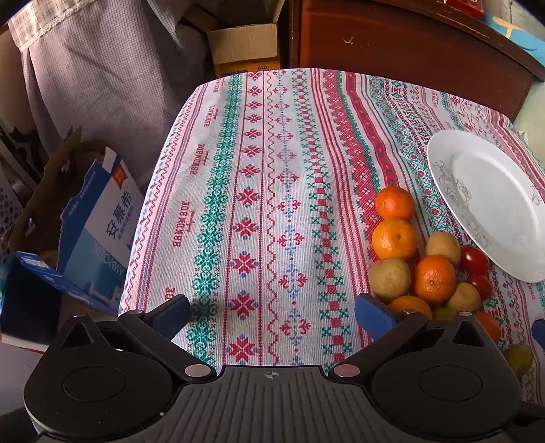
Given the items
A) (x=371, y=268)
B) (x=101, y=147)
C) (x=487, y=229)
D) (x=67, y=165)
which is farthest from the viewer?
(x=101, y=147)

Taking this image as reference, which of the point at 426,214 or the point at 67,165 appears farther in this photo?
the point at 67,165

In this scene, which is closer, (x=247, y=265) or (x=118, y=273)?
(x=247, y=265)

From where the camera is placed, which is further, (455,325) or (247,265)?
(247,265)

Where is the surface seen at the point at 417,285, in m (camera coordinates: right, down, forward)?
(0.093, 0.033, 0.143)

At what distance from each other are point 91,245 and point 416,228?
0.424 m

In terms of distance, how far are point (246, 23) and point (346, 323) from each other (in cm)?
73.7

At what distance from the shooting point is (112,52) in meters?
0.263

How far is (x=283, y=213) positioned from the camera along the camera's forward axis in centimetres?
18.9

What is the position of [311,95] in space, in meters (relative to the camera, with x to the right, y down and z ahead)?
(0.047, -0.172, 0.277)

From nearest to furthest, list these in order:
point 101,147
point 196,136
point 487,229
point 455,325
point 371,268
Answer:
point 455,325 → point 371,268 → point 487,229 → point 196,136 → point 101,147

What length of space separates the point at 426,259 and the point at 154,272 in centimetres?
18.5

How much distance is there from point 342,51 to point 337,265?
0.950 ft

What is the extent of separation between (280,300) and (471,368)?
0.119 m

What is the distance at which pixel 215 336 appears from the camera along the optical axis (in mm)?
141

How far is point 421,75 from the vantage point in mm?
276

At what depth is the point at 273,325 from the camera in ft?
0.484

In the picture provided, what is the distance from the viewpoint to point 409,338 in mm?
73

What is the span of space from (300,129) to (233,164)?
0.083 metres

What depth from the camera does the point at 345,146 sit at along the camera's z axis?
0.230 metres

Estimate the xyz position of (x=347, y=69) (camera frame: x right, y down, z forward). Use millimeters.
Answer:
(104, -231, 289)

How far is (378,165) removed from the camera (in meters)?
0.216

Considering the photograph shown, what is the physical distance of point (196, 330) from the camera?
0.471ft
